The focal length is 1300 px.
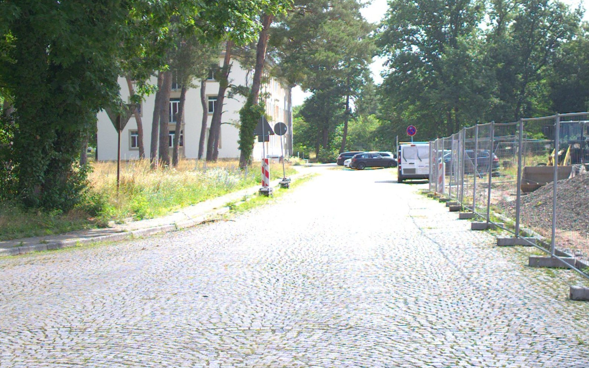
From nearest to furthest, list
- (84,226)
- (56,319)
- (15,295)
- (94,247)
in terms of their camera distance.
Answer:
(56,319)
(15,295)
(94,247)
(84,226)

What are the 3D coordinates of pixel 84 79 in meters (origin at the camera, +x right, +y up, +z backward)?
(-4.29, 2.13, -26.35)

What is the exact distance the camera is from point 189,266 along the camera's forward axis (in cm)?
1764

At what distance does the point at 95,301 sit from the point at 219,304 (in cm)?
136

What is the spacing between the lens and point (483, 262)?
17.9 meters

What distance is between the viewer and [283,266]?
17528 millimetres

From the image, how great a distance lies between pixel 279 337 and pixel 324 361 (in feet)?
4.24

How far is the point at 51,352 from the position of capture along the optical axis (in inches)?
398

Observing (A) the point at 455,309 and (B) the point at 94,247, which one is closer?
(A) the point at 455,309

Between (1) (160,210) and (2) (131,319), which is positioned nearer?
(2) (131,319)

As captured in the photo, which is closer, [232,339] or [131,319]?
[232,339]

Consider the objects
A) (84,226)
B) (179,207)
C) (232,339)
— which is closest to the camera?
(232,339)

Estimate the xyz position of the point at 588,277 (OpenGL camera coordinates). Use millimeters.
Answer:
(3625, -1146, -16046)

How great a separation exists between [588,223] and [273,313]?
1713 centimetres

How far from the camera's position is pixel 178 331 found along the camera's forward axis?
1116 centimetres

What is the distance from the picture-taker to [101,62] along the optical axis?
2667 centimetres

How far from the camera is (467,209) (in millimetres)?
30910

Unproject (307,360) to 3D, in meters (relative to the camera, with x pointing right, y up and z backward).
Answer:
(0.10, -1.32, -9.74)

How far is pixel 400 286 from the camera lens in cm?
1476

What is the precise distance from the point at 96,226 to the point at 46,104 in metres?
2.73

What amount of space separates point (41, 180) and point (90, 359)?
59.6 ft

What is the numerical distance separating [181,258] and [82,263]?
143 cm

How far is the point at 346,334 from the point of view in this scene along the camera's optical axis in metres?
11.0
